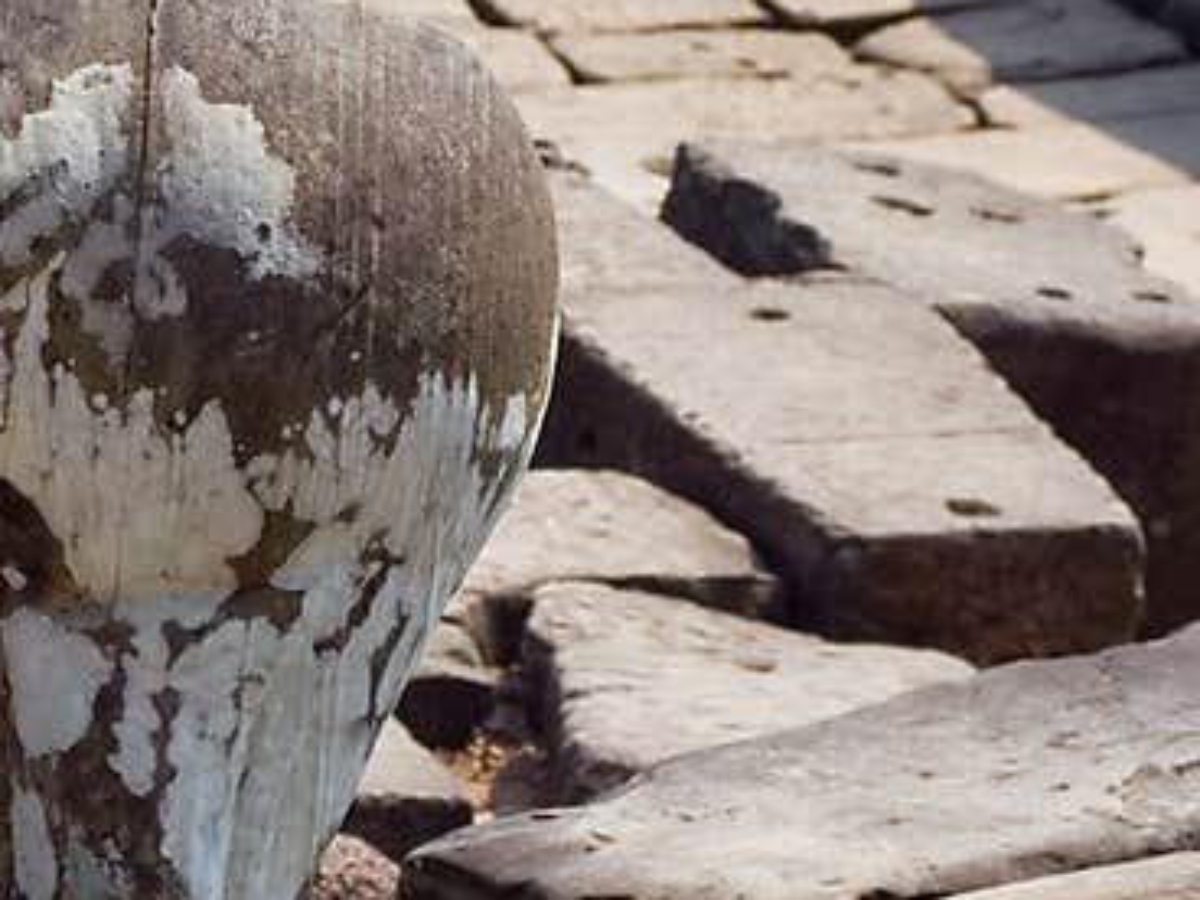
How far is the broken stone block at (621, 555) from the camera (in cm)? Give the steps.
Edges: (448, 612), (759, 557)
Physical size ≈ 34.3 cm
Size in the image = sqrt((759 - 448)^2 + (612 - 557)^2) = 316 px
Focal length ≈ 11810 px
Depth = focal length * physical size / size in the image = 11810 * 34.3 / 316 = 1281.9 cm
